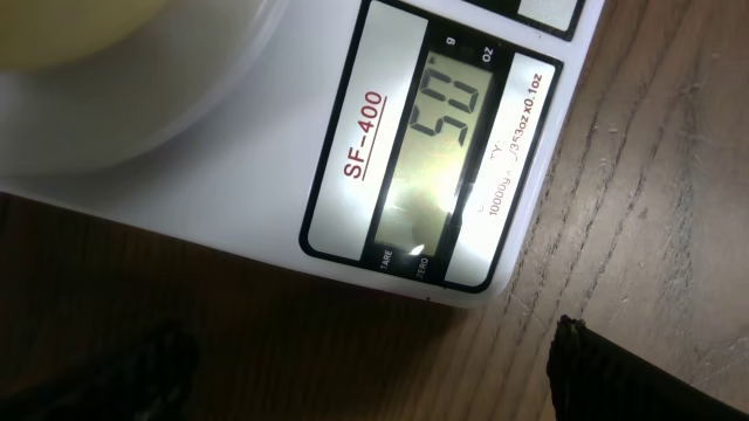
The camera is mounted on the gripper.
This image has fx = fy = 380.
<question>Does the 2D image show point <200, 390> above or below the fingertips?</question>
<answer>Point <200, 390> appears below the fingertips in the 2D image.</answer>
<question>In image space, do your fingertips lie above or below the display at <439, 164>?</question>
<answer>In the photo, the fingertips are below the display at <439, 164>.</answer>
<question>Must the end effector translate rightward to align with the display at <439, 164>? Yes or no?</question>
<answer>Yes.</answer>
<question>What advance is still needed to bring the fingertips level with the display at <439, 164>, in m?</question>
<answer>Close to 0.03 meters.</answer>
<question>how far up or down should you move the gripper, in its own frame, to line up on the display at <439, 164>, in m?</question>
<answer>It's 0.04 meters up.</answer>
